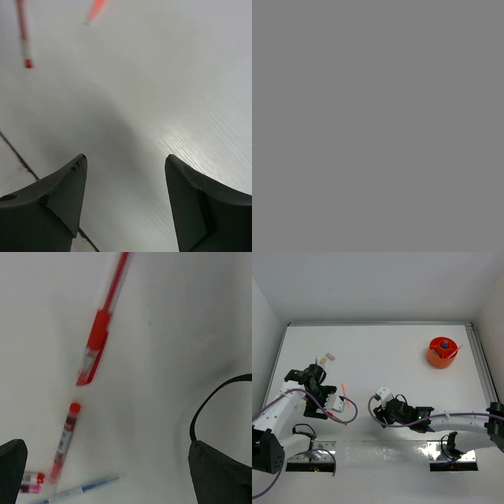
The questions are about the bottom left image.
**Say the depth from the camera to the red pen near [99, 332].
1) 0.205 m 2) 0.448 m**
1

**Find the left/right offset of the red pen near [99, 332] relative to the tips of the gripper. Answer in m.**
left: 0.007 m

